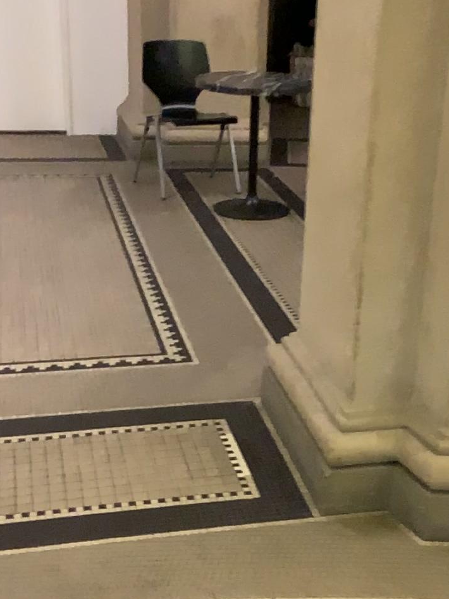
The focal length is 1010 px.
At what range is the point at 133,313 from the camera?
404 centimetres

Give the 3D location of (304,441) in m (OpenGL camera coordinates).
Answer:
(0.23, -0.41, -2.91)

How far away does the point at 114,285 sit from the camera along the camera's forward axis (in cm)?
436

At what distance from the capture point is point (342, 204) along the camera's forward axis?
8.55 ft

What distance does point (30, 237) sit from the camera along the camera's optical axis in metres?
5.00

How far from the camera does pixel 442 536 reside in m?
2.61

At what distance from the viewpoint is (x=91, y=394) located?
3.34 meters

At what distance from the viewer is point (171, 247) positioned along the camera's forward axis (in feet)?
16.1

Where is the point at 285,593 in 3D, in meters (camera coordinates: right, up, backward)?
(0.14, -0.70, -2.37)

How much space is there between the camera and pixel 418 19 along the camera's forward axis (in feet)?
7.98

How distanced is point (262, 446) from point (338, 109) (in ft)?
3.45

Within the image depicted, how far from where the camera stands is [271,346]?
134 inches

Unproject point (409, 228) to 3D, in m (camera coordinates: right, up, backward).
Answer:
(0.47, 0.18, -2.58)
